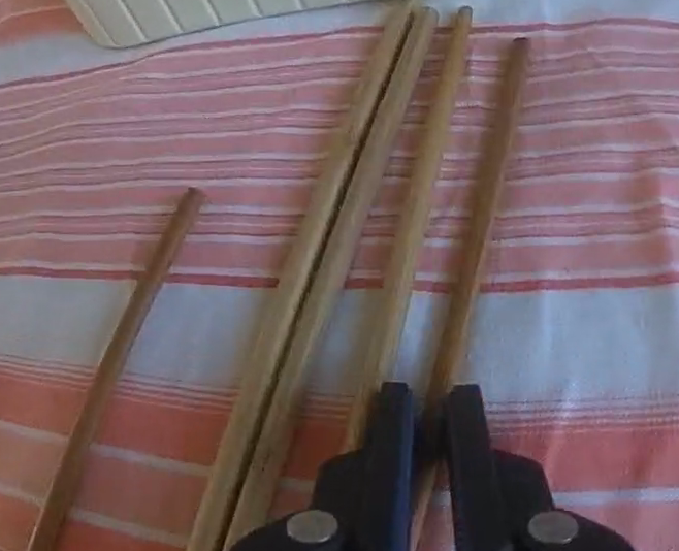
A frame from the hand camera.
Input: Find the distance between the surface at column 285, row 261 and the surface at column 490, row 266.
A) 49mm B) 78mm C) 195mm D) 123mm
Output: A)
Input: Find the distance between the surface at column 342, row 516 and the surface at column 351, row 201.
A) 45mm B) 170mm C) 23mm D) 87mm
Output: D)
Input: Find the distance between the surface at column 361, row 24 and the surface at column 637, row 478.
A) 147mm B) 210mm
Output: A)
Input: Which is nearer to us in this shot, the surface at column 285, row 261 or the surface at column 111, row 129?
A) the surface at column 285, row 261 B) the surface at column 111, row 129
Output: A)
